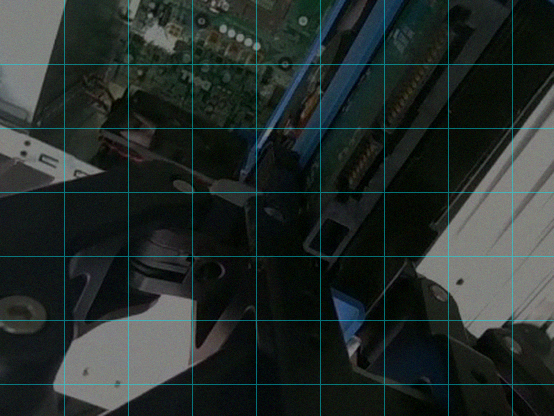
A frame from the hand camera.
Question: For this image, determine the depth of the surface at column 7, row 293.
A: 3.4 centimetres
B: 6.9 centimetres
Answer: B

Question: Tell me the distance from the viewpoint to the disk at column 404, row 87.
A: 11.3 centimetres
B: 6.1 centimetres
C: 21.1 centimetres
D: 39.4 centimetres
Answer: A

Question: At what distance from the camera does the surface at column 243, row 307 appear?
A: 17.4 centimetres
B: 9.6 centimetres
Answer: B

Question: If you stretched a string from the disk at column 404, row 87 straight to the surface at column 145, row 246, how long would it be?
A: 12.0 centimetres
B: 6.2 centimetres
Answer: B

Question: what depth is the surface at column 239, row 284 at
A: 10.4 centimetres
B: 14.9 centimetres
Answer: A

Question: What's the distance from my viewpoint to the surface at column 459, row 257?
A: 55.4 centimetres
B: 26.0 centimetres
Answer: A

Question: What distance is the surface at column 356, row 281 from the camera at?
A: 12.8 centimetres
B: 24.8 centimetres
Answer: A

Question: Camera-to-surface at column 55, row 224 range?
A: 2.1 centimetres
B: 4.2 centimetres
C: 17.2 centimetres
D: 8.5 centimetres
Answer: D

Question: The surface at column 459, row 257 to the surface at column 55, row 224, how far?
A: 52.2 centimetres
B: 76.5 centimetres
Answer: A

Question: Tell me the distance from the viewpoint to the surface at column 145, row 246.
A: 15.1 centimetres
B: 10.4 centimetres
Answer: B

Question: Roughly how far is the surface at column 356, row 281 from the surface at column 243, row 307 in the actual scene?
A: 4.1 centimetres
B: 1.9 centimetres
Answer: A

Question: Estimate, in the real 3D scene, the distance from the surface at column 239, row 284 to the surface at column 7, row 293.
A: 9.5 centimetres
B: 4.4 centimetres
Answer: B

